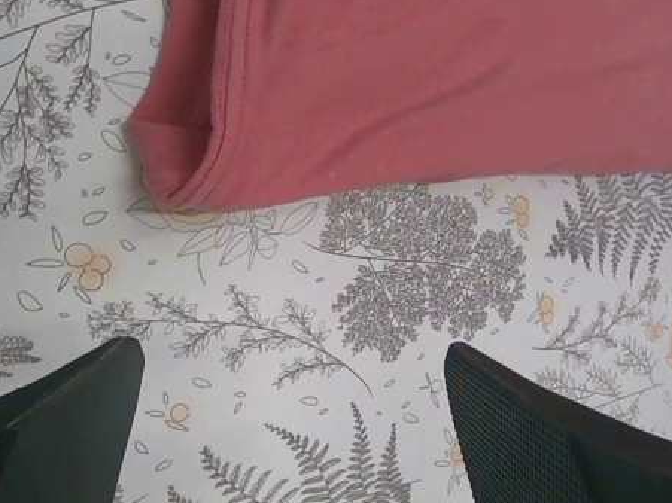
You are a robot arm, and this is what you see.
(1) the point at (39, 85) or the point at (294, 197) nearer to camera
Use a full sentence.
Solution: The nearer to the camera, of the point at (39, 85) and the point at (294, 197), is the point at (39, 85).
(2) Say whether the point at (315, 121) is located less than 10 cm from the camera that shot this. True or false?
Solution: false
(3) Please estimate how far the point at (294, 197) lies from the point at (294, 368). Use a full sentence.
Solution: The point at (294, 197) and the point at (294, 368) sit about 7.4 cm from each other.
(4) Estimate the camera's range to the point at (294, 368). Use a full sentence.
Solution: Seen from the camera, the point at (294, 368) lies at a depth of 24.8 cm.
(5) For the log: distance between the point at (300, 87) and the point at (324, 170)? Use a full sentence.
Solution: The estimated distance from the point at (324, 170) to the point at (300, 87) is 3.3 cm.
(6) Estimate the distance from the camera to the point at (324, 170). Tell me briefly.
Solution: The scene depth at the point at (324, 170) is 23.3 cm.
